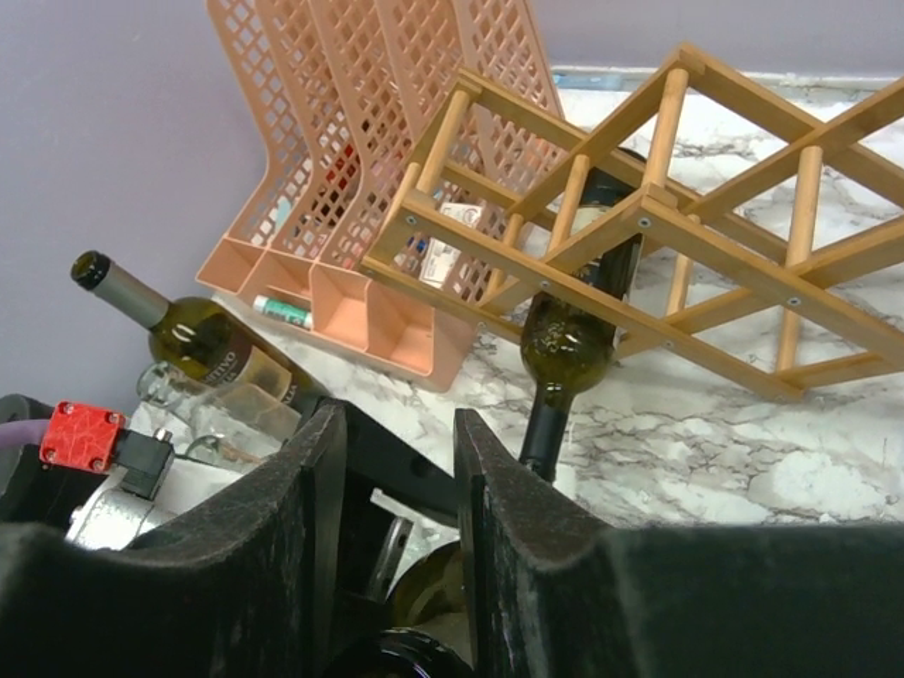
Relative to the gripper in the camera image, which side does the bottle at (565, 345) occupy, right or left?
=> right
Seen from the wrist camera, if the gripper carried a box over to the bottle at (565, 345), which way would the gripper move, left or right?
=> right
